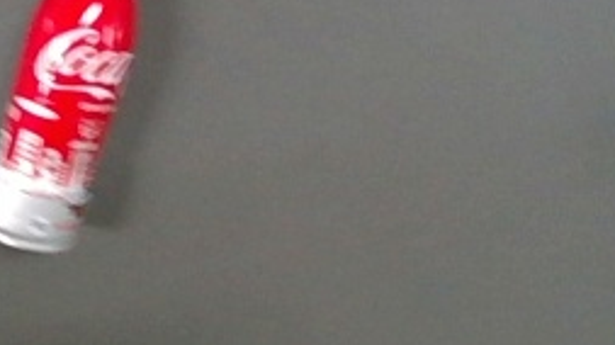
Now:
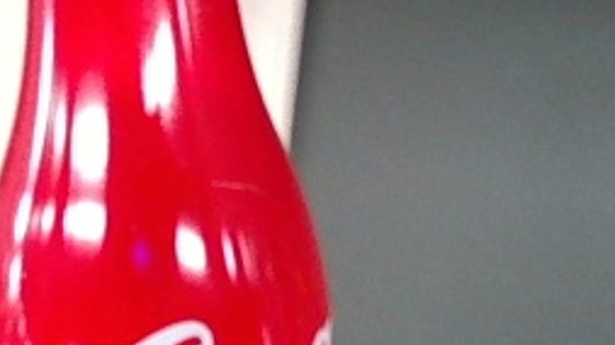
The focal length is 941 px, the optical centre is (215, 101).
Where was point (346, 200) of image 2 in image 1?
out of view
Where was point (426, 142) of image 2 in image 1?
out of view
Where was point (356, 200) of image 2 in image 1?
out of view
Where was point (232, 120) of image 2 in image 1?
moved
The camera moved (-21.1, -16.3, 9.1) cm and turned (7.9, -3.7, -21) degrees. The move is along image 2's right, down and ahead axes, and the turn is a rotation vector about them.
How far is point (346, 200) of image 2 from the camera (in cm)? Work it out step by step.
Same point in image 1: out of view, so can't triangulate
Depth by eye ≈ 41.6 cm
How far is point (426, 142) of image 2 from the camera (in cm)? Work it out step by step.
Same point in image 1: out of view, so can't triangulate
Depth by eye ≈ 41.3 cm
